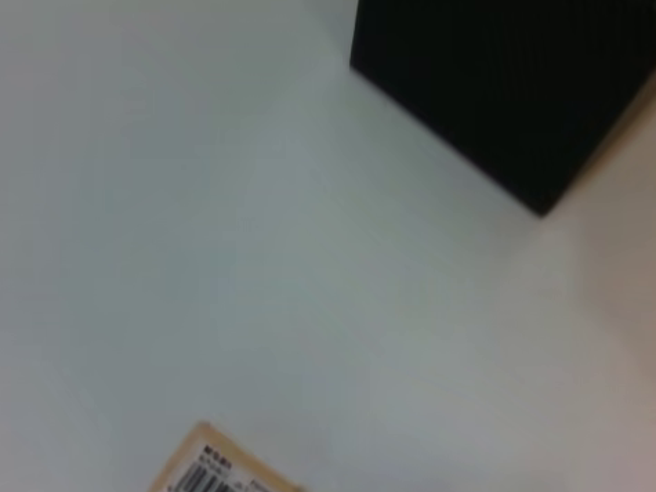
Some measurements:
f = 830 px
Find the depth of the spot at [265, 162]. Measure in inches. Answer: 9.0 inches
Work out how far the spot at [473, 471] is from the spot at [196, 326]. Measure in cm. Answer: 7.7 centimeters
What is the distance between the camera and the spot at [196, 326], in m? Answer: 0.212 meters
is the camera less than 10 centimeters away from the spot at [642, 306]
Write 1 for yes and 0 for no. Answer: 0
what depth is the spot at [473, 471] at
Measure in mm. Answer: 204 millimeters
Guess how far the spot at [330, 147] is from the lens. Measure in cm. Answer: 23.1 centimeters
